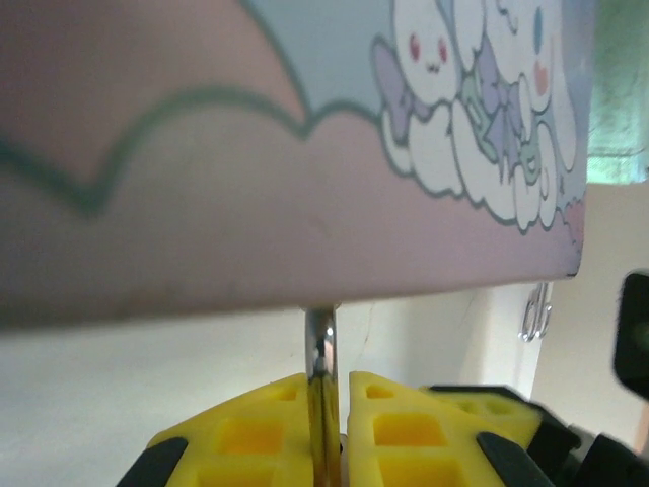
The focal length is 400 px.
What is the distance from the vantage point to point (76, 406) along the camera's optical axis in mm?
95

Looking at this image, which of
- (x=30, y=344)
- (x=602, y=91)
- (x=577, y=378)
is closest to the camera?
(x=30, y=344)

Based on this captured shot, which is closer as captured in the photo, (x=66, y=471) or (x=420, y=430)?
(x=420, y=430)

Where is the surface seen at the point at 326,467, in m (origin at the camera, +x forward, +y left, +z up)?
(0.065, 0.000, -0.037)

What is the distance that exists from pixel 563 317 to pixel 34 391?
2.195 ft

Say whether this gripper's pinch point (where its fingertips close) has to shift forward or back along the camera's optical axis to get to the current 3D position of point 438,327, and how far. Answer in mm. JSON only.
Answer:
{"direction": "forward", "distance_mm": 165}

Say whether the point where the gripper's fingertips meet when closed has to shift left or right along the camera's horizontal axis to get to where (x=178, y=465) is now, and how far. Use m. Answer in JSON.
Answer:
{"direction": "left", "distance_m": 0.023}

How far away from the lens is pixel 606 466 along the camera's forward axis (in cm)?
13.2

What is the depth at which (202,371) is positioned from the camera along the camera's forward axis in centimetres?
12.2

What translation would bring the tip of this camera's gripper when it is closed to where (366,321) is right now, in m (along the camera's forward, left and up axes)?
(0.097, -0.018, -0.003)

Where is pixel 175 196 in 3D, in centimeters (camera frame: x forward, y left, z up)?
(4.2, 1.6, 0.5)

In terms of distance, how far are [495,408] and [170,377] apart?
0.114 m

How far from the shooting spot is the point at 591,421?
544 millimetres

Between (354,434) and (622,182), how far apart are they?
0.358 m

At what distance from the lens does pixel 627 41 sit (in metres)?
0.247

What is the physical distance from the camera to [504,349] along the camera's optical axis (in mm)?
392

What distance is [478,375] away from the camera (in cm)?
33.6

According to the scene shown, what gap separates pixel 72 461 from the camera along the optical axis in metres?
0.096

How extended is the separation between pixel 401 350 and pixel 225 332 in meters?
0.124

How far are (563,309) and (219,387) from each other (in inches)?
24.39

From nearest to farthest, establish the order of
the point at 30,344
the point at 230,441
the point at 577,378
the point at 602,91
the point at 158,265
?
the point at 158,265 → the point at 230,441 → the point at 30,344 → the point at 602,91 → the point at 577,378

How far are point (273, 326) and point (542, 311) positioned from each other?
1.468 feet

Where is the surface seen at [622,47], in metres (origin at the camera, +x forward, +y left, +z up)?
(0.250, -0.188, 0.123)

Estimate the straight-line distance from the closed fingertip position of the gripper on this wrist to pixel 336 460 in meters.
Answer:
0.027

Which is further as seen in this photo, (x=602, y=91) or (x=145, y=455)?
(x=602, y=91)

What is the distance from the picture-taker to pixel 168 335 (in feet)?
0.366
